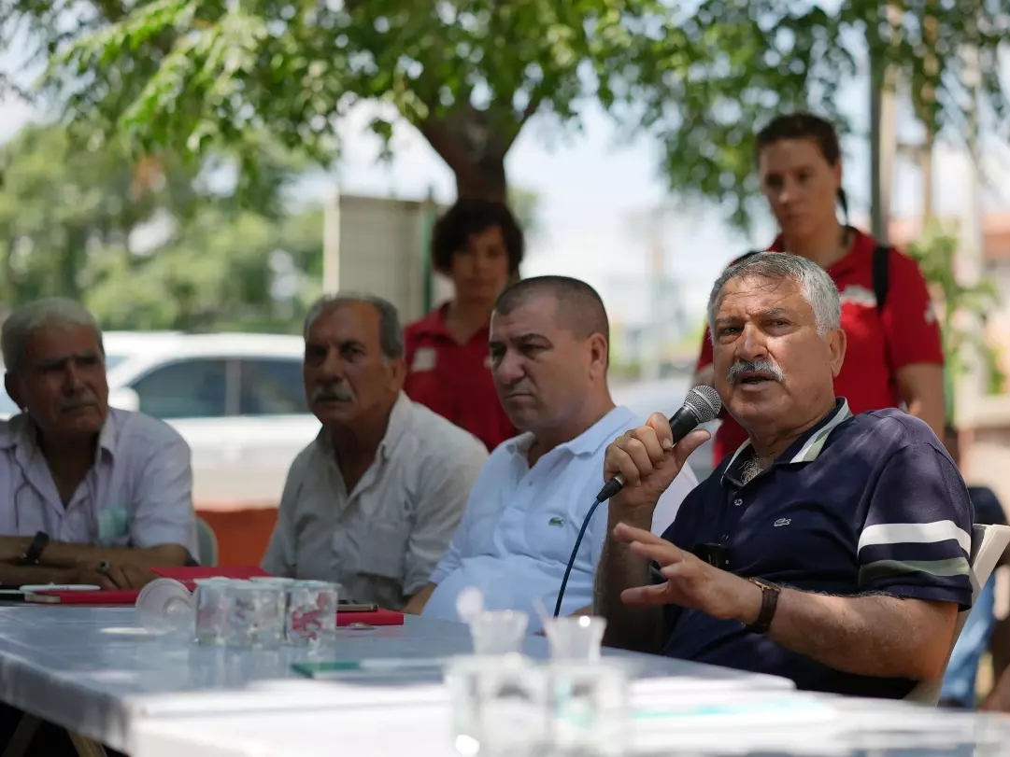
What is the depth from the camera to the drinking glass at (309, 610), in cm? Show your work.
Edge pixels: (313, 580), (313, 649)
Physical size across the line of sight ≈ 13.9 cm
Size in pixels = 649 − 580 = 69 px
Focal length ≈ 1630 px
Depth = focal length × physical size ÷ size in pixels = 1630 × 13.9 ÷ 69 = 328.4 cm
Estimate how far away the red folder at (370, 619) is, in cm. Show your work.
Edge pixels: (336, 619), (404, 616)
Physical size across the line of sight ≈ 16.0 cm
Size in pixels = √((404 − 336)² + (619 − 616)²) = 68 px
Depth = focal length × physical size ÷ size in pixels = 1630 × 16.0 ÷ 68 = 383.5 cm
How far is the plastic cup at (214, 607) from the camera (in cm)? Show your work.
Edge pixels: (213, 577), (207, 644)
Physical size across the line of sight ≈ 13.8 cm
Size in pixels = √((213 − 207)² + (644 − 577)²) = 67 px
Depth = focal length × physical size ÷ size in pixels = 1630 × 13.8 ÷ 67 = 335.7 cm
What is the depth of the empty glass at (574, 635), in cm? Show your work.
Edge pixels: (544, 628), (605, 628)
Physical size across the line of sight ≈ 9.0 cm
Size in pixels = 605 − 544 = 61 px
Depth = focal length × physical size ÷ size in pixels = 1630 × 9.0 ÷ 61 = 240.5 cm
